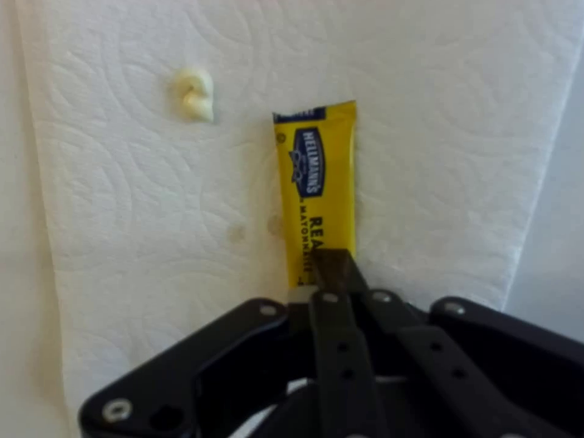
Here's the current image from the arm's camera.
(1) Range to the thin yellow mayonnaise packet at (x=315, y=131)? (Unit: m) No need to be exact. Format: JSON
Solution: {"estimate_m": 0.15}
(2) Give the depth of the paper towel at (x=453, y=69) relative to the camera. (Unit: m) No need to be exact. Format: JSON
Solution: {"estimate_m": 0.14}
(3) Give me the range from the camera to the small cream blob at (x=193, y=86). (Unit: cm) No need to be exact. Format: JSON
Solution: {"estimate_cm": 15}
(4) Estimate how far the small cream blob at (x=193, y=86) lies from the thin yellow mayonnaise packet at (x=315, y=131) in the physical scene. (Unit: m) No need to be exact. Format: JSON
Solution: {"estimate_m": 0.04}
